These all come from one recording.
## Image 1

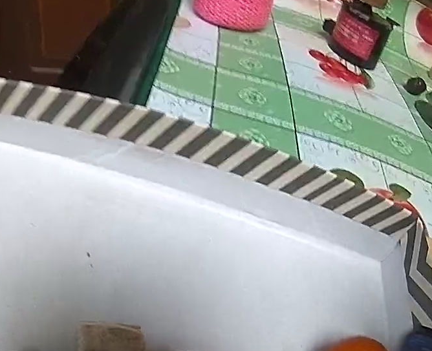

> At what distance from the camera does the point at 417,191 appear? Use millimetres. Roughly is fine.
approx. 264 mm
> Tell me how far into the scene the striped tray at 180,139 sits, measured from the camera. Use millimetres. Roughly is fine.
approx. 172 mm
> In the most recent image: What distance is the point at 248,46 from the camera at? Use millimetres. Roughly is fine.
approx. 349 mm
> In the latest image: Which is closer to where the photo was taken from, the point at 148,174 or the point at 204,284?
the point at 204,284
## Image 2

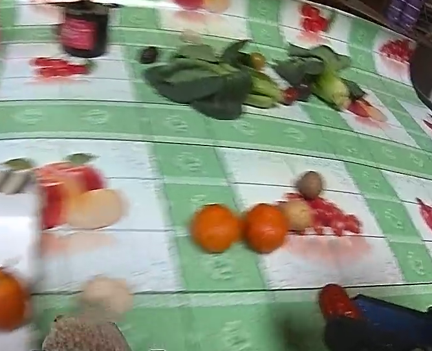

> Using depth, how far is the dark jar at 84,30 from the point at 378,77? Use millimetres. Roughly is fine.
approx. 504 mm
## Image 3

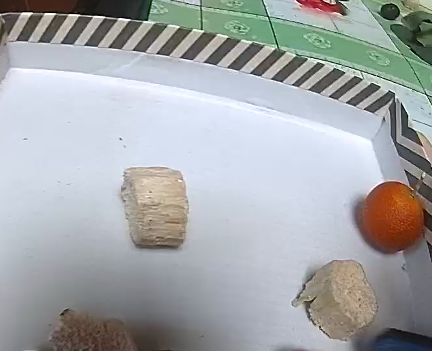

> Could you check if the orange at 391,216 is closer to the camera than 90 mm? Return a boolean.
false
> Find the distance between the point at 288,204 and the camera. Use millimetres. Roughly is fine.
approx. 180 mm
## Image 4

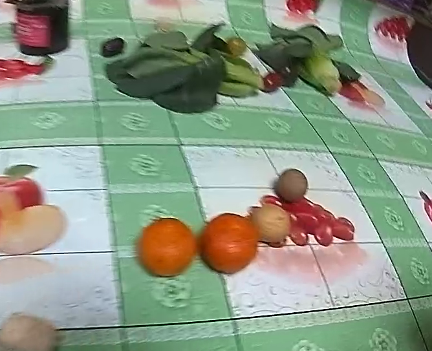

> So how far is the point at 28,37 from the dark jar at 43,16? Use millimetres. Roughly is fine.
approx. 28 mm
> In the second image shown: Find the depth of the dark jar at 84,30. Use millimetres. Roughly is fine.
approx. 394 mm
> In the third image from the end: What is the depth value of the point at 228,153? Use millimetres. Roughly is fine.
approx. 340 mm
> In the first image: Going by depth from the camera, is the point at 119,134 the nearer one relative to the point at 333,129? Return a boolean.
true
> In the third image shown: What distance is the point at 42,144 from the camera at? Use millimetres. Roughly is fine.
approx. 167 mm
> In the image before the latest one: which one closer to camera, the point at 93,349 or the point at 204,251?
the point at 93,349
